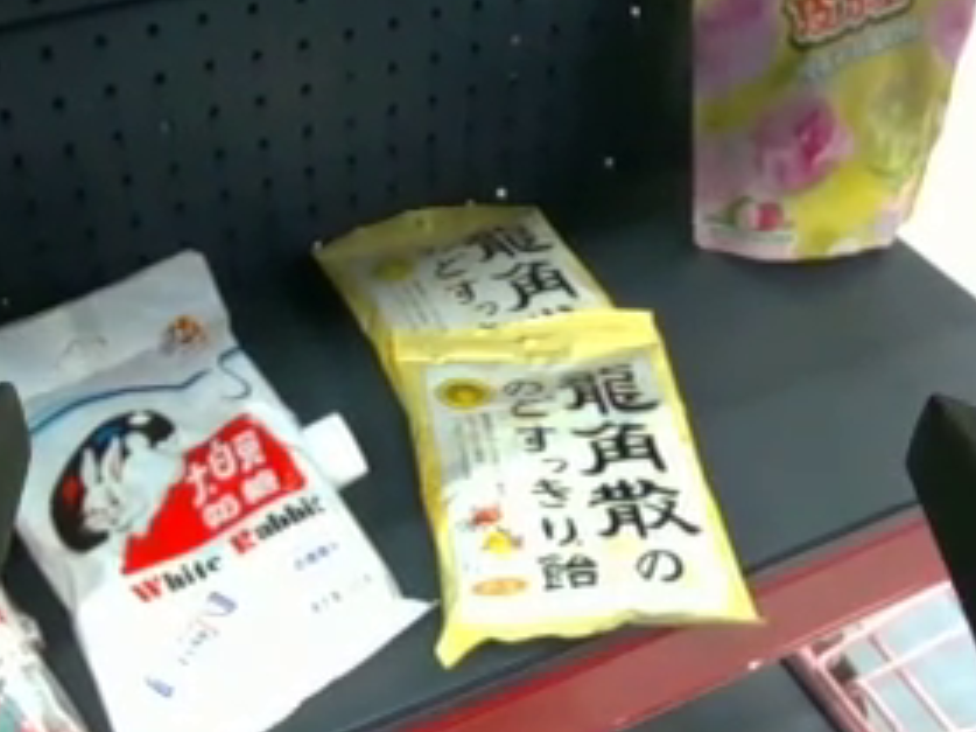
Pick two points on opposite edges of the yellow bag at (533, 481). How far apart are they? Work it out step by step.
Actual span ≈ 12.7 cm
Edge pixels: (425, 498), (698, 457)
Span in pixels = √((698 − 425)² + (498 − 457)²) = 276 px
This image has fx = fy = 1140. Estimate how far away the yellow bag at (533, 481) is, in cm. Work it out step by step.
Depth = focal length × actual span ÷ span in pixels = 1140 × 12.7 ÷ 276 = 52.5 cm
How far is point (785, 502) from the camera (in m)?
0.535
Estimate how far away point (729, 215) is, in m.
0.646
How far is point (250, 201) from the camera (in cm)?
61.8
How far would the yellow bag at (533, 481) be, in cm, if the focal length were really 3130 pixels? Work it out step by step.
Depth = focal length × actual span ÷ span in pixels = 3130 × 12.7 ÷ 276 = 144.0 cm
